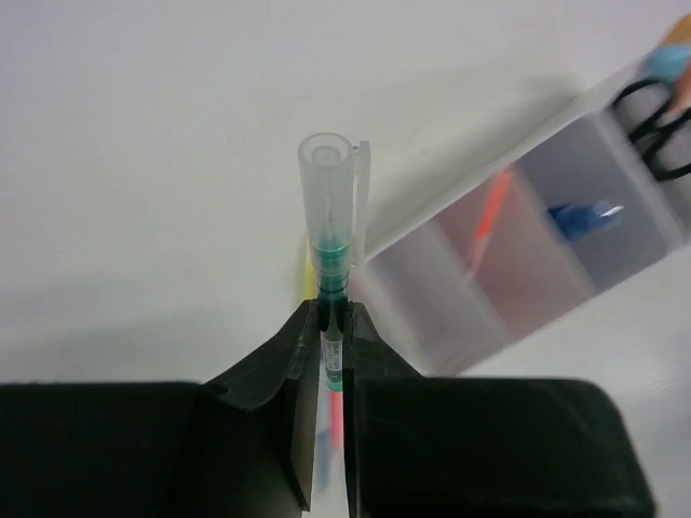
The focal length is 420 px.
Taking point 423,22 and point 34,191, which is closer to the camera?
point 34,191

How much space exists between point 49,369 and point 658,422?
1.632 feet

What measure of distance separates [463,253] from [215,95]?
0.700 ft

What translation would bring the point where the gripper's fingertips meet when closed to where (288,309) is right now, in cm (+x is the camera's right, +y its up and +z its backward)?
(-3.8, -1.7, -16.5)

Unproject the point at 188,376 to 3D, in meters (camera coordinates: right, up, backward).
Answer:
(-0.113, -0.079, -0.296)

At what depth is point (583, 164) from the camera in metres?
0.234

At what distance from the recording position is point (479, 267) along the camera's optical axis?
0.837ft

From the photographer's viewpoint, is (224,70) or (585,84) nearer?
(224,70)

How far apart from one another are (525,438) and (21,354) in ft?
1.107

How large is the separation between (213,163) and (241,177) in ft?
0.073

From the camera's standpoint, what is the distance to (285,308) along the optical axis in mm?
314

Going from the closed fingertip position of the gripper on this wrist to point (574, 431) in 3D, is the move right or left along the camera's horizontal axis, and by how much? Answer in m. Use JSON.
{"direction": "right", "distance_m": 0.023}

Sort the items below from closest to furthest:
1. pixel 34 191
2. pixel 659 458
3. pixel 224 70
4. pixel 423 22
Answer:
pixel 34 191 → pixel 224 70 → pixel 423 22 → pixel 659 458

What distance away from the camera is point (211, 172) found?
1.008ft

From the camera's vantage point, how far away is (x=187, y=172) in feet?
0.996

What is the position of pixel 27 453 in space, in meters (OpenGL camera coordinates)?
(-0.024, -0.014, -0.031)

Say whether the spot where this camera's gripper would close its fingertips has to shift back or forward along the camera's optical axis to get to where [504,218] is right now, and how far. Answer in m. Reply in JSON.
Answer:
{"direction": "forward", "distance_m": 0.095}

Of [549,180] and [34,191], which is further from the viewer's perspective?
[34,191]

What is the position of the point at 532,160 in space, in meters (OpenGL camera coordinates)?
(0.103, 0.058, -0.235)

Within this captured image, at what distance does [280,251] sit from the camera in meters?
0.315

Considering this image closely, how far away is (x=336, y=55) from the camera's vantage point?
0.333 meters

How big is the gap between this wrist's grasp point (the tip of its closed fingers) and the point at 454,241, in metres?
0.125

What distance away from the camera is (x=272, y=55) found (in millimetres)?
322

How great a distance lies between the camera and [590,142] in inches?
8.98

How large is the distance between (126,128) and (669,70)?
0.374 metres

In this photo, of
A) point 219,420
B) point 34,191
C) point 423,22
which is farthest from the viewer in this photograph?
point 423,22

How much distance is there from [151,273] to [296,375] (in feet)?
0.807
